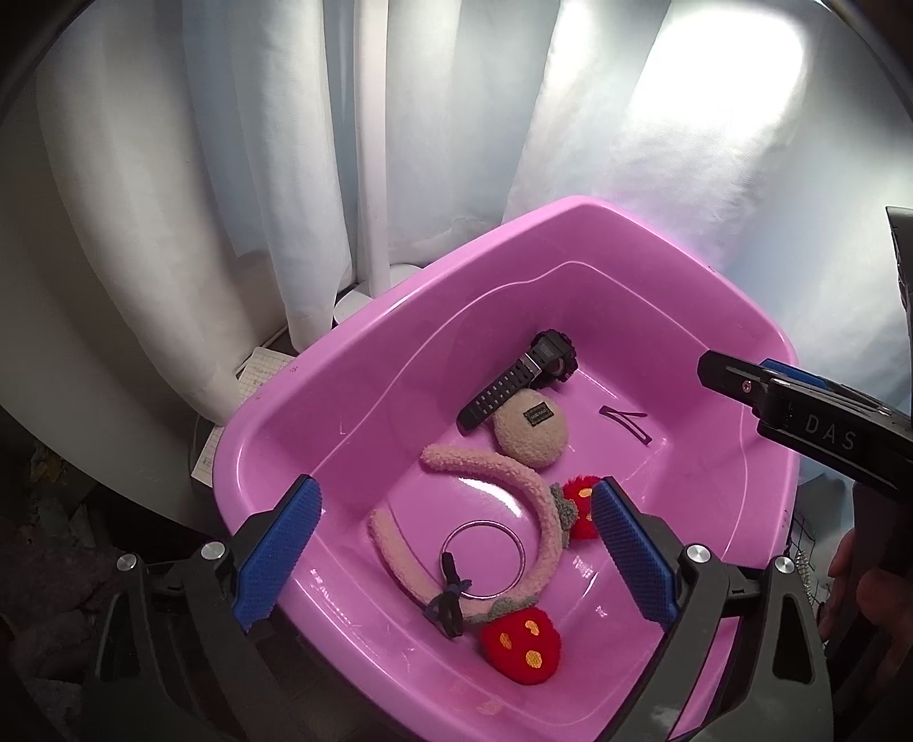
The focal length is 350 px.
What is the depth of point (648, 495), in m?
0.30
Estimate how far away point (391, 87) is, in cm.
21.6
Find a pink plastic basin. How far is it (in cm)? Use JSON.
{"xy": [274, 434], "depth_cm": 14.1}
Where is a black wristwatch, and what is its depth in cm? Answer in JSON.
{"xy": [522, 377], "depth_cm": 31.6}
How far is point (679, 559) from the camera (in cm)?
6.5
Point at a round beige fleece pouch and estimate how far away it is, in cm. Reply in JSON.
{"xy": [531, 437], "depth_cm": 29.5}
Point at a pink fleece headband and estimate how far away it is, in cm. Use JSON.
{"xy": [539, 492], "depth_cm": 27.7}
